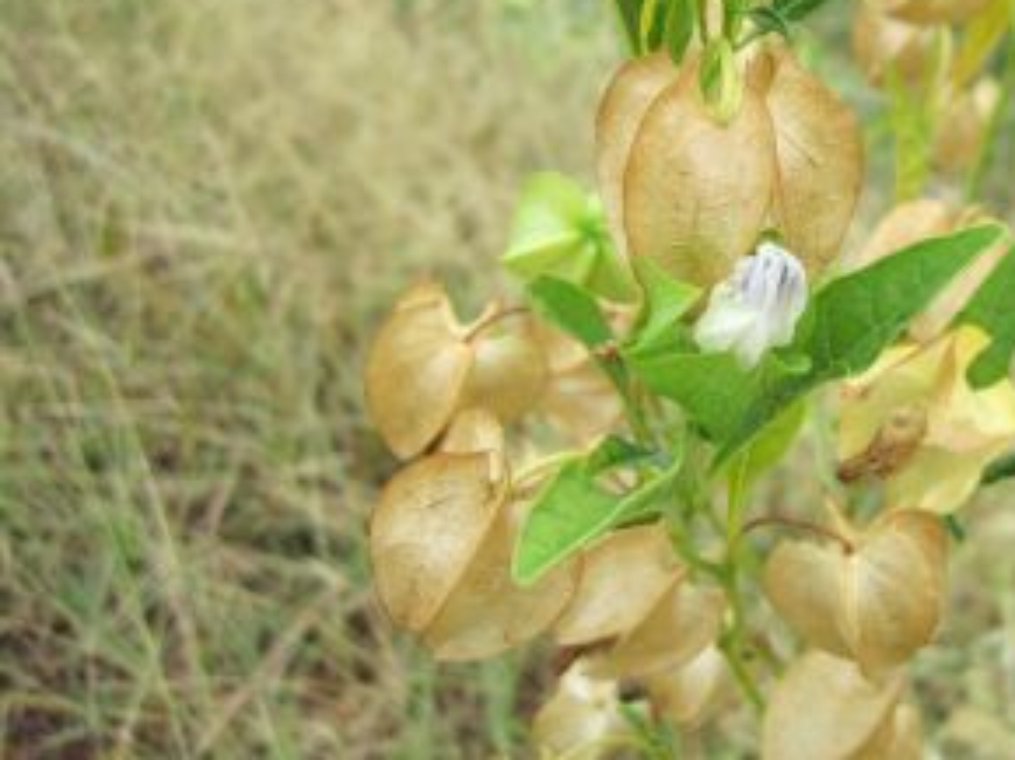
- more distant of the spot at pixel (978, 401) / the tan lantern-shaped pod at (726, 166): The spot at pixel (978, 401).
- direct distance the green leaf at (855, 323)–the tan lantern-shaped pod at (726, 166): 0.04 meters.
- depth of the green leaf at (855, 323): 0.32 meters.
